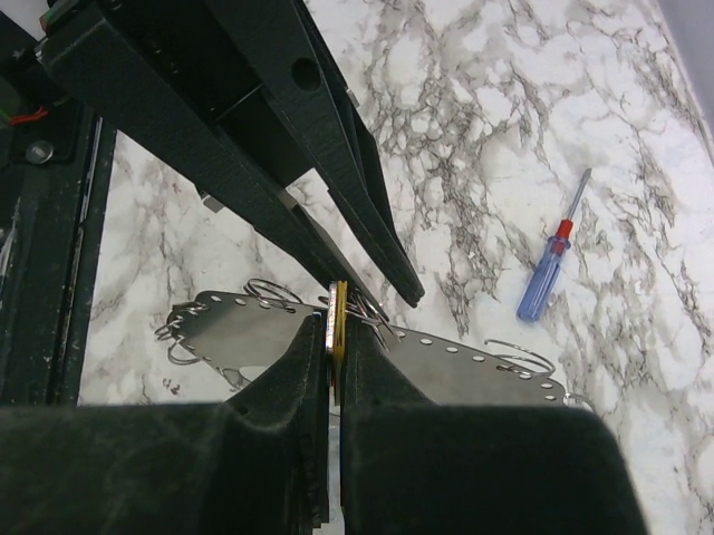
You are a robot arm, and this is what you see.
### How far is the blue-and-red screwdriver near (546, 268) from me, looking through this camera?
approx. 452 millimeters

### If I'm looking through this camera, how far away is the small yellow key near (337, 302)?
approx. 118 millimeters

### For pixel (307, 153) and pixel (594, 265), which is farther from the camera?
pixel (594, 265)

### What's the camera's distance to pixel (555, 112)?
approx. 532 millimeters

